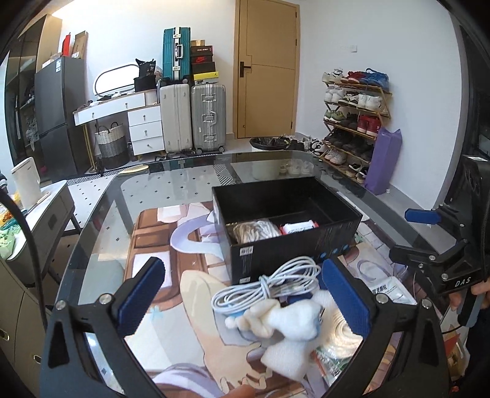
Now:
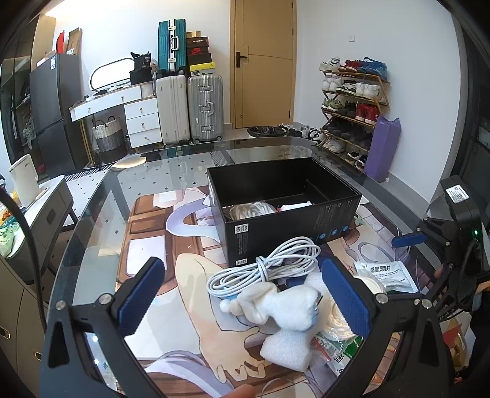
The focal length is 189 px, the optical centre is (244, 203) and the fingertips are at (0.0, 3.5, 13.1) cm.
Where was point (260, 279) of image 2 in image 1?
[263, 296]
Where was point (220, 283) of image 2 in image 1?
[224, 300]
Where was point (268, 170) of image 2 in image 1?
[271, 189]
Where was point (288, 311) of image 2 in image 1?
[294, 323]
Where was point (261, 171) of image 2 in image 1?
[265, 190]
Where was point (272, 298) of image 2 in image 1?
[278, 312]
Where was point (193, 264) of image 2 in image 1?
[197, 281]
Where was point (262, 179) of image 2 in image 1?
[265, 198]
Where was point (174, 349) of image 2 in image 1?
[179, 361]
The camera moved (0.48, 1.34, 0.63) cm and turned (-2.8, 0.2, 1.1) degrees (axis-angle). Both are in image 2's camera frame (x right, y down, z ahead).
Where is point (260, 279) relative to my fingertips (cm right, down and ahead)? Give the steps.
Match in image 1: (263, 296)
Lens distortion: small
Corrected for the turn = (263, 296) rotated by (2.8, -0.2, -1.1) degrees = (264, 284)
Parallax in y = 284 − 279 = 5 px, too small to triangulate
Depth by eye ≈ 17.0 cm
Right of the camera ≈ 1.6 cm
Down from the camera ≈ 7.2 cm
Offset = (right, down, depth) − fingertips = (1.6, 7.2, 17.0) − (0.0, 3.5, 13.1) = (1.6, 3.7, 3.9) cm
Would closing now pinch that exact spot? no
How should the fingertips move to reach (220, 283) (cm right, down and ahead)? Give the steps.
Match in image 1: (224, 300)
Lens distortion: too large to triangulate
Depth by eye ≈ 18.3 cm
Right of the camera ≈ -2.5 cm
Down from the camera ≈ 8.3 cm
Offset = (right, down, depth) − fingertips = (-2.5, 8.3, 18.3) − (0.0, 3.5, 13.1) = (-2.5, 4.8, 5.2) cm
Would closing now pinch that exact spot? no
